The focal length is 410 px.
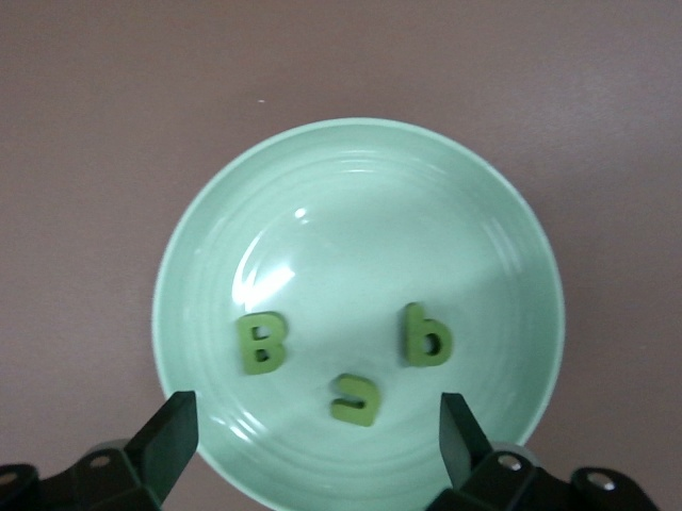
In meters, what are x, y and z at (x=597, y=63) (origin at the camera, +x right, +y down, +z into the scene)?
(0.140, -0.109, 0.226)

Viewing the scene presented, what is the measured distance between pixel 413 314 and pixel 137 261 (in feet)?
0.497

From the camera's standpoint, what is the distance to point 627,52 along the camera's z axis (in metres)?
0.226

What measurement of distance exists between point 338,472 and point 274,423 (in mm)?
42

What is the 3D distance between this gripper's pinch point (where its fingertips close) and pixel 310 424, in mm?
63

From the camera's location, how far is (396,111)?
0.225m

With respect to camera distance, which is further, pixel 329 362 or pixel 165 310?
pixel 329 362

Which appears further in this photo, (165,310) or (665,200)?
(665,200)

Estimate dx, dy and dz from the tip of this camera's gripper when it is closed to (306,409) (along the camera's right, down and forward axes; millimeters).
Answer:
(-10, 18, 57)

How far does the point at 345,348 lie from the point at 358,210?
0.244ft

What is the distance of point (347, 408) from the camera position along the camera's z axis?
0.705ft

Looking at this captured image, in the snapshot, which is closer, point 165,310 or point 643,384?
point 165,310

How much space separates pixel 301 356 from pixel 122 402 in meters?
0.102

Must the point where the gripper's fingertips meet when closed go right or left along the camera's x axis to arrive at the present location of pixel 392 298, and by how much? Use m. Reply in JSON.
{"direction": "right", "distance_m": 0.036}

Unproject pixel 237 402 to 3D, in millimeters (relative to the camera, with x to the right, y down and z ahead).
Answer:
(-56, 75, 216)

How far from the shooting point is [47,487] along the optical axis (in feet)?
0.332

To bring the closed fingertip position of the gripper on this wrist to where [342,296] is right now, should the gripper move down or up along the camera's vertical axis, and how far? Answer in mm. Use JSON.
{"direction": "up", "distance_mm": 43}

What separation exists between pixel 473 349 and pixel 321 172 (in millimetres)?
124

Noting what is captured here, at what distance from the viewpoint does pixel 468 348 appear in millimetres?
221

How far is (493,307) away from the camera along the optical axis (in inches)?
8.63

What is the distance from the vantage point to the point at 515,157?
0.226 meters

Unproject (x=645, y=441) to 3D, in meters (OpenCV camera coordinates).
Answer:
(0.168, 0.102, 0.229)

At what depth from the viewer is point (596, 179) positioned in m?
0.227

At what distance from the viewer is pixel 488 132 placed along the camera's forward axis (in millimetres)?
226

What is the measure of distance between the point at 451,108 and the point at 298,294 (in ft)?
0.430
